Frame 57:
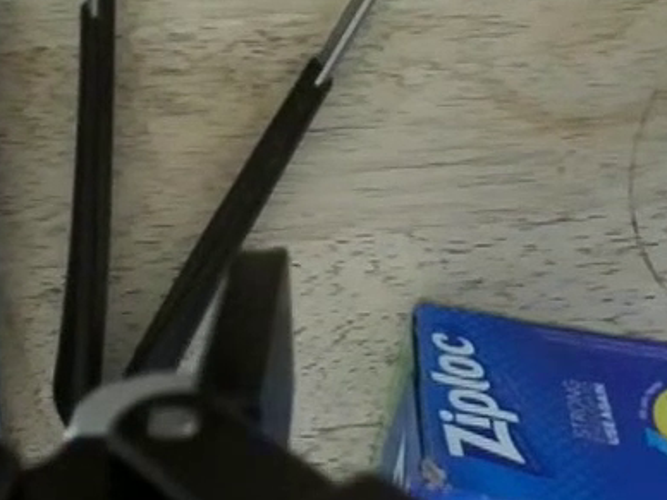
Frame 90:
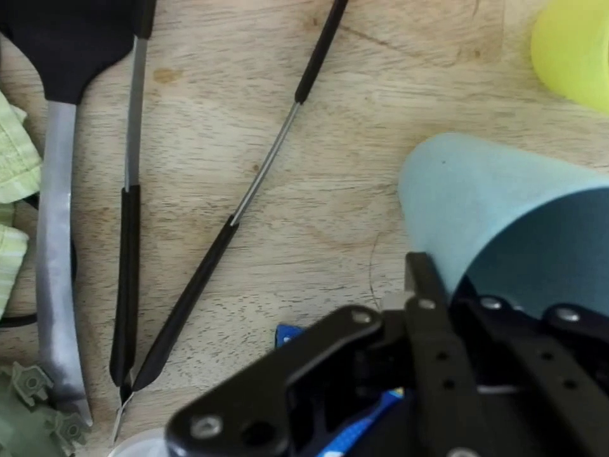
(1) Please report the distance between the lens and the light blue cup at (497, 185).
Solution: 15.0 cm
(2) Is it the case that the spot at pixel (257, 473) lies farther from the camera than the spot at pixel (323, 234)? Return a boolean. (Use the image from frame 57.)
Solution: false
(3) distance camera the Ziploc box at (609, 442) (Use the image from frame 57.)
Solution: 31.8 cm
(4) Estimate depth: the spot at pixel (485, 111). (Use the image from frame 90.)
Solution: 25.9 cm
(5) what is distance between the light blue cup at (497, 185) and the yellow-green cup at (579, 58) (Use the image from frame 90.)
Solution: 8.9 cm
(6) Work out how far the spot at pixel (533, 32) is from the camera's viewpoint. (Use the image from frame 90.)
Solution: 24.4 cm
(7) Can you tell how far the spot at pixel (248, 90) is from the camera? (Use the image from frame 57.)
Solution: 32.5 cm
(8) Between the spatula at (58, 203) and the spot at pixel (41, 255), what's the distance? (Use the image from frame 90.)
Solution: 2.9 cm
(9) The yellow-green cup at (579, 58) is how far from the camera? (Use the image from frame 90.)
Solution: 19.0 cm
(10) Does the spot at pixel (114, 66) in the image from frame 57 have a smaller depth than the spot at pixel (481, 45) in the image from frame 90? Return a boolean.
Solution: false
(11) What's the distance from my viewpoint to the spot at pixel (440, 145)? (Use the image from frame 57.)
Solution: 33.2 cm
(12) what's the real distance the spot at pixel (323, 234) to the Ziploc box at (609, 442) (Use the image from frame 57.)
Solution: 9.3 cm
